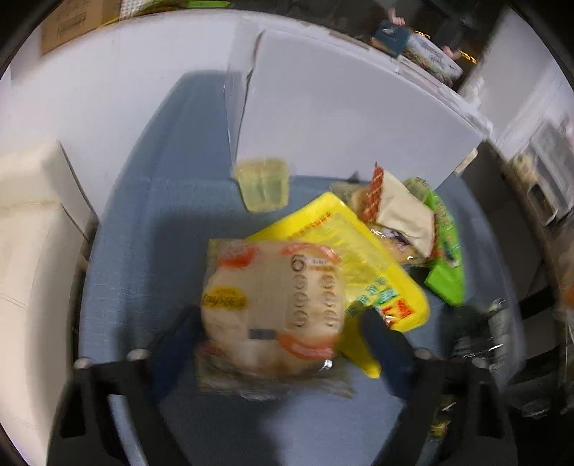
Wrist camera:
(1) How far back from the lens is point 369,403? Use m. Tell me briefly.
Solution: I'd estimate 0.113 meters.
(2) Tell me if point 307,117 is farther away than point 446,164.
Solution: no
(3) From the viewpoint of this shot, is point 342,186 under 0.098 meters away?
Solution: no
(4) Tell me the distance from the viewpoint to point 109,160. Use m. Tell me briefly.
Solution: Around 0.407 meters.
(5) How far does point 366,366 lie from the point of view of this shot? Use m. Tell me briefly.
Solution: Estimated at 0.112 meters.
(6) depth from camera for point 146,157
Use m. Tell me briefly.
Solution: The depth is 0.160 meters.
